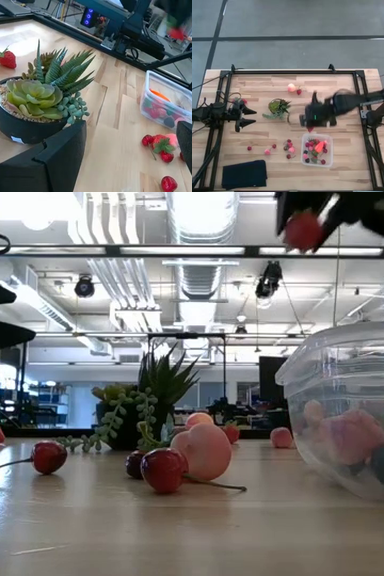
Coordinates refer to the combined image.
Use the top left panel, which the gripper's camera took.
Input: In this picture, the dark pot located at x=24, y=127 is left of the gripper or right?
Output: Left
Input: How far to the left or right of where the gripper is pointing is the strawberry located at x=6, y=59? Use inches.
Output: 8.8 in to the left
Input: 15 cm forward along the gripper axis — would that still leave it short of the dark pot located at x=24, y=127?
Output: No
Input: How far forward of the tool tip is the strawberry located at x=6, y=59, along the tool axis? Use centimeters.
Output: 23.8 cm
